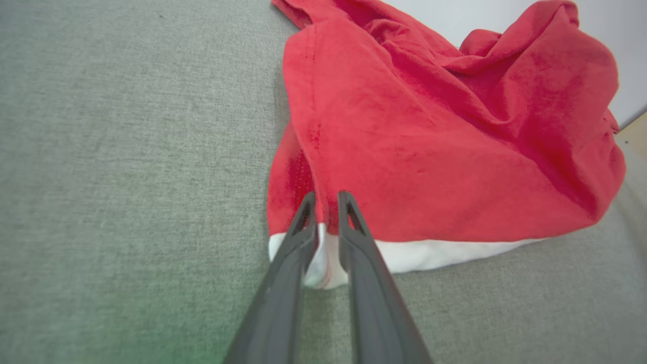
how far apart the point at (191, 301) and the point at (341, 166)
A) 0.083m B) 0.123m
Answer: A)
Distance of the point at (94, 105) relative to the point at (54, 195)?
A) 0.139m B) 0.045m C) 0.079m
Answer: B)
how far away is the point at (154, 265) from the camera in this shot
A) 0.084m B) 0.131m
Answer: A)
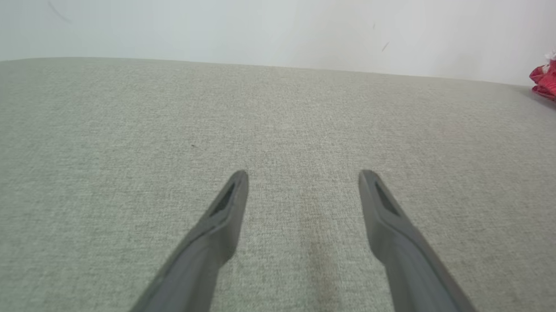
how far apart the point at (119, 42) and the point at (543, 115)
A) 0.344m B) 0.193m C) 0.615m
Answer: C)
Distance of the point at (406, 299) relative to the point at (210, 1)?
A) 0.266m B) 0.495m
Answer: B)
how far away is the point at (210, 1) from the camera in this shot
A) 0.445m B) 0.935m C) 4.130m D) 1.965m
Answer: A)
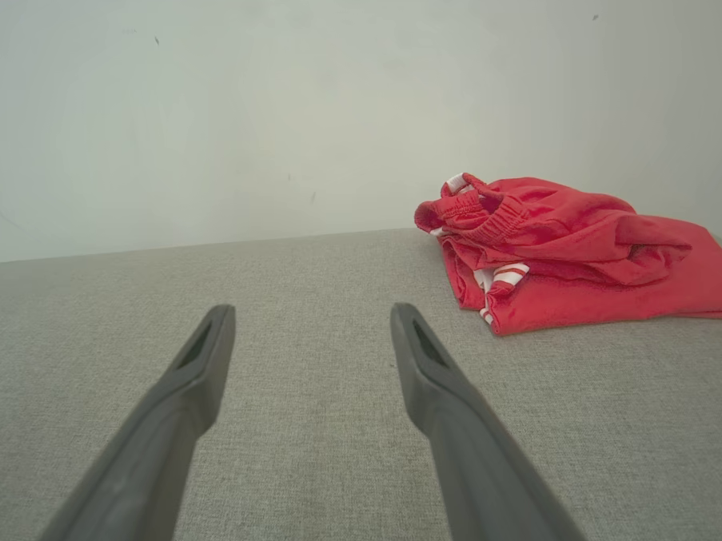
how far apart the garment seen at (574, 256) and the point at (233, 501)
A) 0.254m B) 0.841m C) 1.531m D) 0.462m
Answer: A)
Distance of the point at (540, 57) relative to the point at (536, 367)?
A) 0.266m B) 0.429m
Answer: B)
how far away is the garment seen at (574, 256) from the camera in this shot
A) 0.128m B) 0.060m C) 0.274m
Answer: C)
